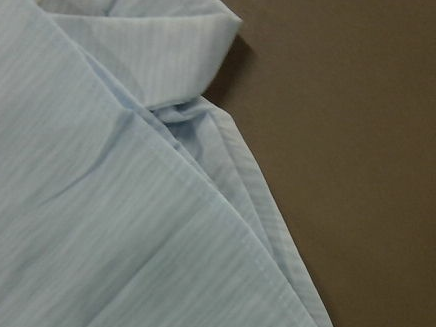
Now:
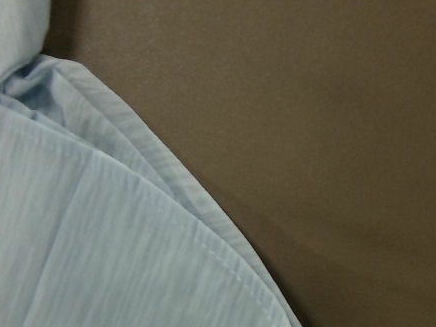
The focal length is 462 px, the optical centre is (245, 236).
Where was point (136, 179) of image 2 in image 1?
[246, 230]
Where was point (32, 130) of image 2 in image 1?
[171, 158]
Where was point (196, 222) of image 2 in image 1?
[285, 284]
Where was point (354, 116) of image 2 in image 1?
out of view
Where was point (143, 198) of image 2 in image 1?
[246, 248]
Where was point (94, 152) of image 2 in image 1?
[218, 195]
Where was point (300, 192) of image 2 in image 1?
[381, 292]
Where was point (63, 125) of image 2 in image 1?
[198, 162]
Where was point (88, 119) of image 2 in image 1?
[222, 166]
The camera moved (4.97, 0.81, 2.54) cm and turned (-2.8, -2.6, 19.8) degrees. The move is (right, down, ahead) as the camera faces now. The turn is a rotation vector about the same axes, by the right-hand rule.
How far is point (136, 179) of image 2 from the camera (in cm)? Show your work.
In image 1: (246, 230)
Lens distortion: small
Without the rotation = (246, 230) rotated by (2.8, 2.6, -19.8) degrees = (261, 204)
Shift in x = 261 - 136 = 125 px
Pixels from centre = 261 - 245 = 16 px
Depth = (focal length × move right - pixels from centre × move ahead) / shift = (462 × 4.97 - 16 × 2.54) / 125 = (2296.14 - 40.64) / 125 = 2255.5 / 125 = 18.0 cm
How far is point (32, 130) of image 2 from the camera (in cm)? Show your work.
In image 1: (171, 158)
Lens distortion: small
Without the rotation = (171, 158) rotated by (2.8, 2.6, -19.8) degrees = (166, 162)
Shift in x = 166 - 32 = 134 px
Pixels from centre = 166 - 245 = -79 px
Depth = (focal length × move right - pixels from centre × move ahead) / shift = (462 × 4.97 - (-79) × 2.54) / 134 = (2296.14 - (-200.66)) / 134 = 2496.8 / 134 = 18.6 cm
